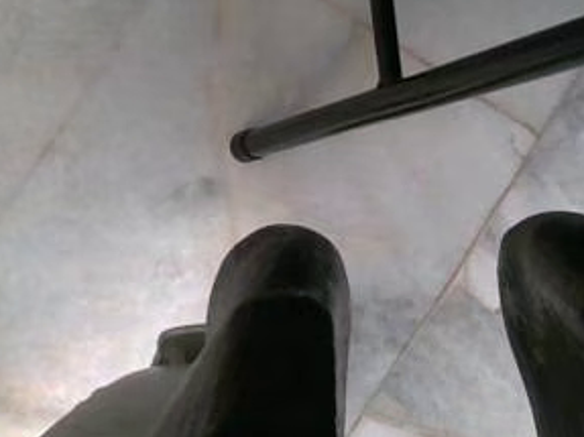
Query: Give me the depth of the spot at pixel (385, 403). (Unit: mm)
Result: 646 mm
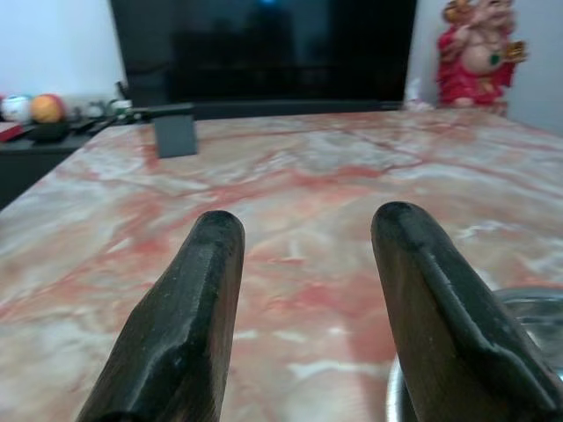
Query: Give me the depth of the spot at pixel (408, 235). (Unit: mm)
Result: 85 mm
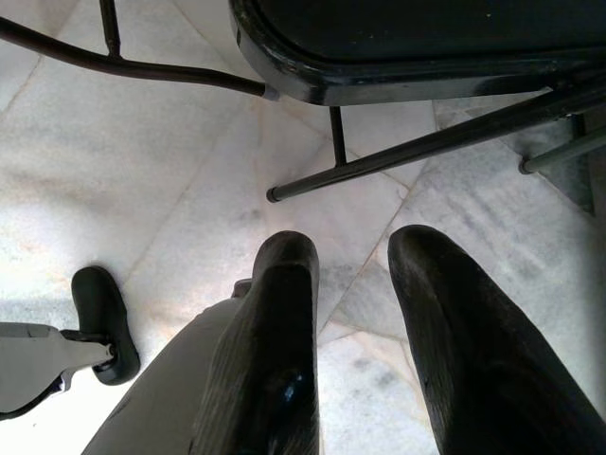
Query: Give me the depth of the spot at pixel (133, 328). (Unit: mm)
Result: 617 mm
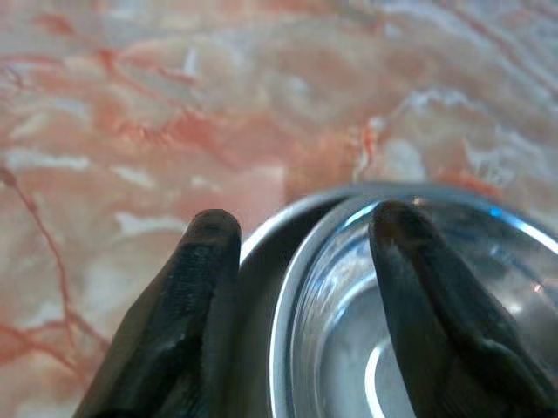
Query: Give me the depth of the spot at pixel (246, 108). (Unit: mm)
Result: 228 mm
